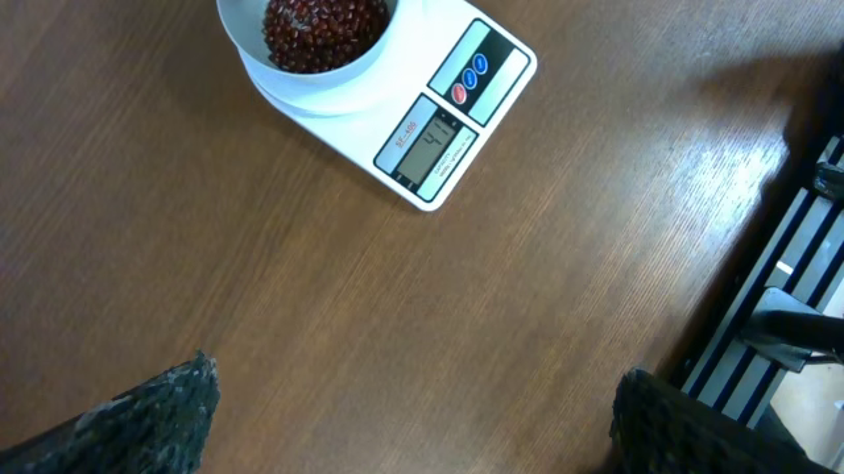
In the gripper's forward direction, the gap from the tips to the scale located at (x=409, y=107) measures 27.1 centimeters.
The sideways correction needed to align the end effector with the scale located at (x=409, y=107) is 1.0 centimeters to the left.
